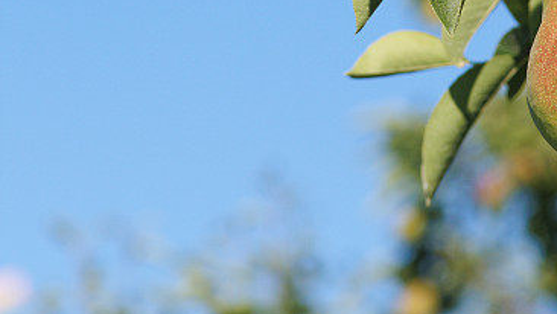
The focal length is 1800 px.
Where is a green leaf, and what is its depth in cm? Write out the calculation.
Location: (466, 110)
Endpoints: (425, 197), (516, 32)
Apparent size = √((516 − 425)² + (197 − 32)²) = 188 px
Actual size ≈ 7.5 cm
Distance from the camera = focal length × actual size / apparent size = 1800 × 7.5 / 188 = 71.8 cm
